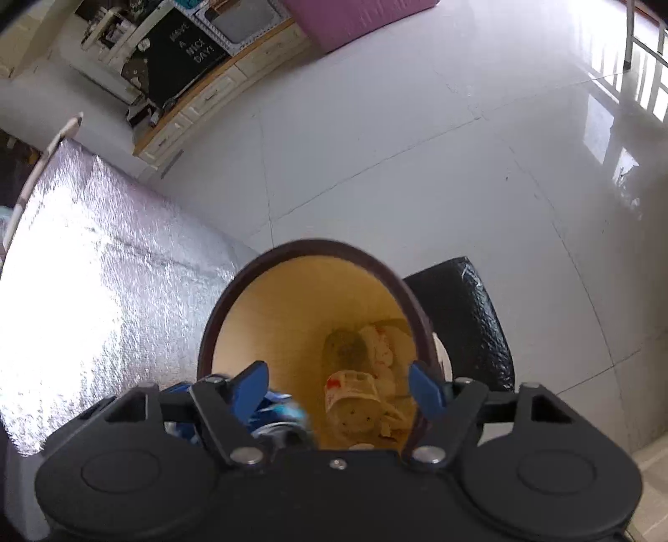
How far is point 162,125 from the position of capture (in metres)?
1.587

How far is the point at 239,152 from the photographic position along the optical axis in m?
1.325

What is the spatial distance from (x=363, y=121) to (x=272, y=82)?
0.842 metres

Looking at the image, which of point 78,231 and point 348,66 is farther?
point 348,66

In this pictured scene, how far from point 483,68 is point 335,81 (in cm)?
65.0

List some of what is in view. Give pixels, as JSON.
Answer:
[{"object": "bottle", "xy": [358, 375]}]

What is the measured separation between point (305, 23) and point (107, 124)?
5.043 ft

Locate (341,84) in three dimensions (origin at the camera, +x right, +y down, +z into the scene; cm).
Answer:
(0.0, -88.8, 113.3)

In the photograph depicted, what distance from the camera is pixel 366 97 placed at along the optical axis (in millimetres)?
1035

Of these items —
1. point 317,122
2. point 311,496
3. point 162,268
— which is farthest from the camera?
point 317,122

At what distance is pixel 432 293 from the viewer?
19.20 inches

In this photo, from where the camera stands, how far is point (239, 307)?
1.060ft

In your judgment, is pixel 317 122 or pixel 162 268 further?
pixel 317 122

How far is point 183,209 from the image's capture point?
0.515 meters

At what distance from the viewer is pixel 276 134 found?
1225 mm

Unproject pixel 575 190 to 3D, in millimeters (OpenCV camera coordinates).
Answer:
(602, -257, 603)

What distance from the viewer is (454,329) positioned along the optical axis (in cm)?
47.2

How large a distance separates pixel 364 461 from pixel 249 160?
4.641ft
